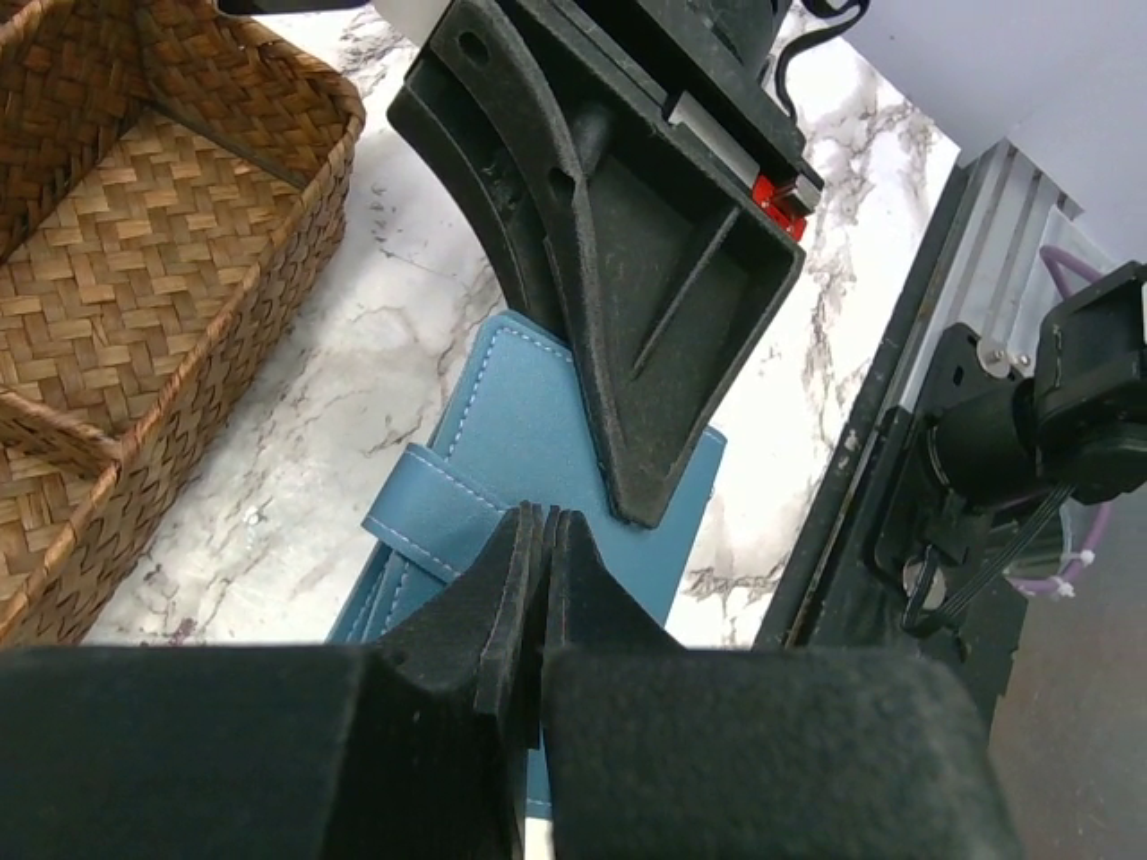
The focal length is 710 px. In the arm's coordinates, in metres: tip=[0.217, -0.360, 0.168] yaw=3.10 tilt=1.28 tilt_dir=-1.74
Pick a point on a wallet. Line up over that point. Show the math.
Wallet: at (511, 439)
Going straight down, the gripper lands at: (412, 615)
Gap right in the image: about -0.008 m, after correcting for the viewing angle (in raw pixels, the point is right of the landing spot)
Gap up in the image: about 0.021 m
Image right, in the arm's axes = (cos(yaw), sin(yaw)) = (cos(3.10), sin(3.10)) = (-0.999, 0.042)
Image up, in the arm's axes = (-sin(yaw), cos(yaw)) = (-0.042, -0.999)
Move = gap right * image right + gap up * image up = -0.008 * (-0.999, 0.042) + 0.021 * (-0.042, -0.999) = (0.007, -0.021) m
Target = tip + move = (0.217, -0.360) + (0.007, -0.021) = (0.224, -0.381) m
Distance to move = sqrt(0.007^2 + (-0.021)^2) = 0.022 m
Lined up already (within 0.02 m)? 0.022 >= 0.02, so no
